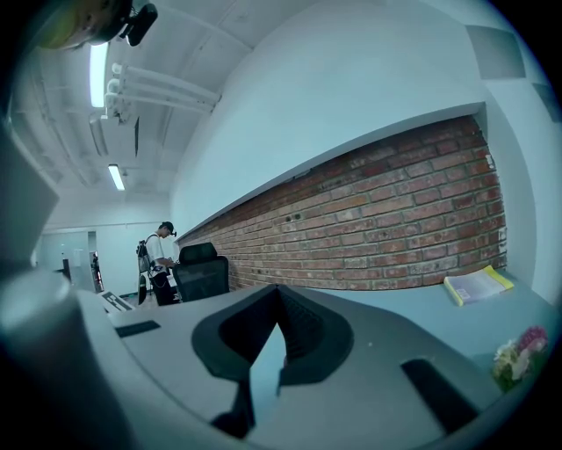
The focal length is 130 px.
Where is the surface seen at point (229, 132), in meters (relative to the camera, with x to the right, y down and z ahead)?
(-0.440, -0.791, 1.022)

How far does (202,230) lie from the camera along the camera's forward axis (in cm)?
190.3

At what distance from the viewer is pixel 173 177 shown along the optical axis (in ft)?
10.140

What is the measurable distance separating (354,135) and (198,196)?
1733 mm

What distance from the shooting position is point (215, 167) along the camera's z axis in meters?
1.198

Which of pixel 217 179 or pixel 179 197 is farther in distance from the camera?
pixel 179 197

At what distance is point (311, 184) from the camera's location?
0.719 m

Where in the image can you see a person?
(156,256)

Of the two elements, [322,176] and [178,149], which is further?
[178,149]

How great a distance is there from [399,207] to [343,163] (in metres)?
0.332

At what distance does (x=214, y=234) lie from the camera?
1.581 metres

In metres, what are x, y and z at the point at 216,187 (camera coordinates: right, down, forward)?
(-0.598, -0.317, 1.187)

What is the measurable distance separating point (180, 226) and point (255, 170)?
8.602 feet

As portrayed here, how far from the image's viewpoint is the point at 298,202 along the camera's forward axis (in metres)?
0.782

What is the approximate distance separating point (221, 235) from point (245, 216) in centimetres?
52.9

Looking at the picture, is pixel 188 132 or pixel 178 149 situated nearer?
pixel 188 132

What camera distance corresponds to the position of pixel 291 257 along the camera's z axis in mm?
830

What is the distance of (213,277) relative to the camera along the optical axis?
3.613ft
